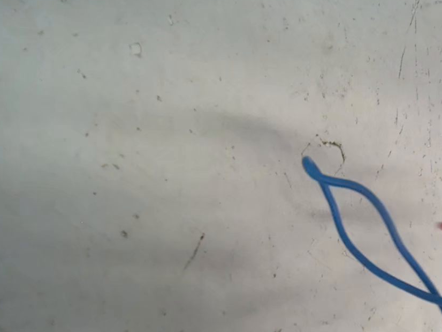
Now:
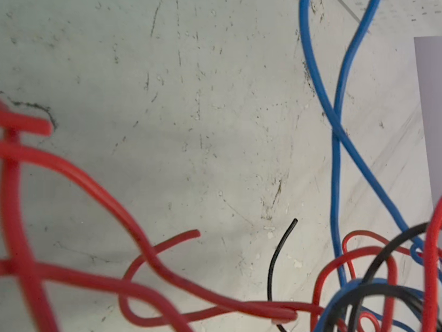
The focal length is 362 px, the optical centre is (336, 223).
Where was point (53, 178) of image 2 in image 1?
[343, 200]
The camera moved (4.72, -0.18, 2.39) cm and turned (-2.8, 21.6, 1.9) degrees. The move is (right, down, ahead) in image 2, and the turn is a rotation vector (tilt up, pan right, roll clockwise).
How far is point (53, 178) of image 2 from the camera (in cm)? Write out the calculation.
Match in image 1: (343, 200)
Lens distortion: small
With the camera's turn undone = (343, 200) rotated by (2.8, -21.6, -1.9) degrees = (199, 182)
Parallax in x = 199 − 53 = 146 px
Pixels from centre = 199 − 336 = -137 px
Depth = (focal length × move right − pixels from centre × move ahead) ÷ parallax = (362 × 4.72 − (-137) × 2.39) ÷ 146 = (1708.64 − (-327.43)) ÷ 146 = 2036.07 ÷ 146 = 13.9 cm
